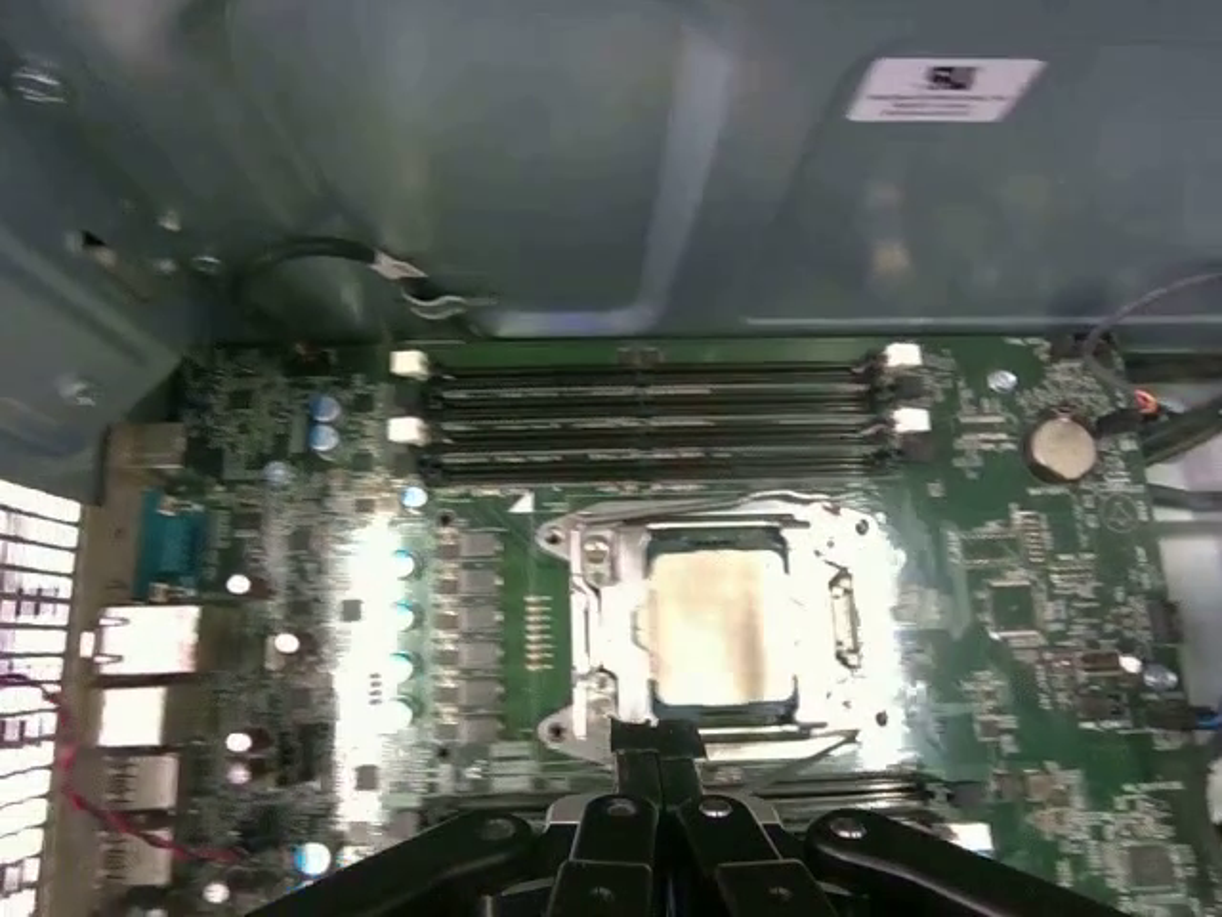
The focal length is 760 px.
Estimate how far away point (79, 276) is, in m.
0.148
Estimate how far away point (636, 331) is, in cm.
24.3
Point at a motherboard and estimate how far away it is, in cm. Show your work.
Position in the image: (867, 558)
Opposite edges: (111, 622), (1177, 627)
Apparent size = √((1177 − 111)² + (627 − 622)²) = 1066 px
True size ≈ 30.2 cm
Distance = focal length × true size / apparent size = 760 × 30.2 / 1066 = 21.5 cm
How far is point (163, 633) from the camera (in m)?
0.189
